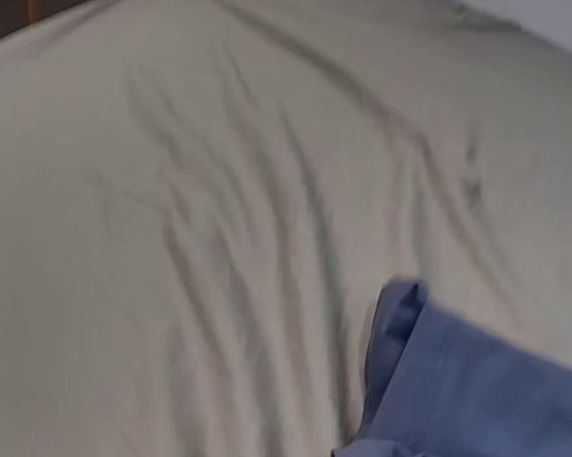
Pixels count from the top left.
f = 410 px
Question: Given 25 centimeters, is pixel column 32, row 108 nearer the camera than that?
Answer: No

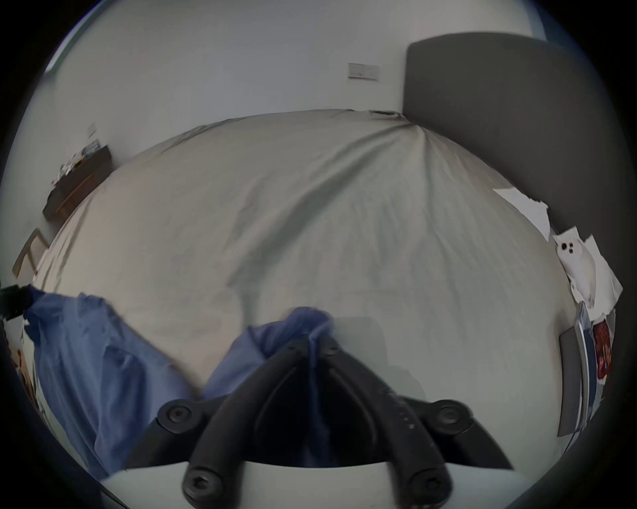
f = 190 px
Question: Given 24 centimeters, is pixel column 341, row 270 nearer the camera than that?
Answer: Yes

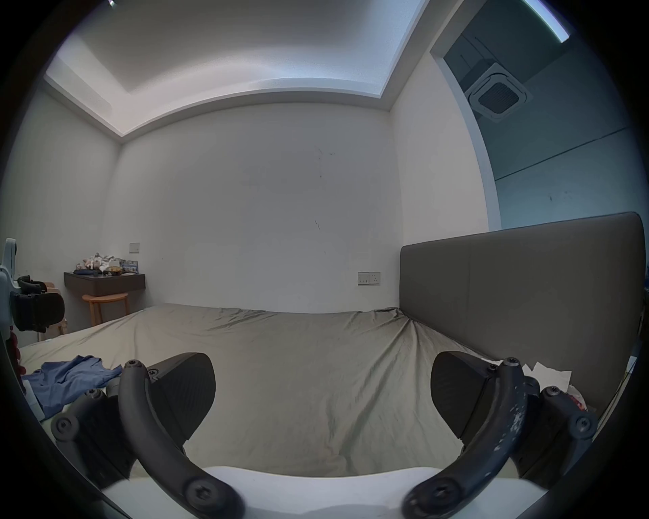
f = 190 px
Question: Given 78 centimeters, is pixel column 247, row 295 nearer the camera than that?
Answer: No

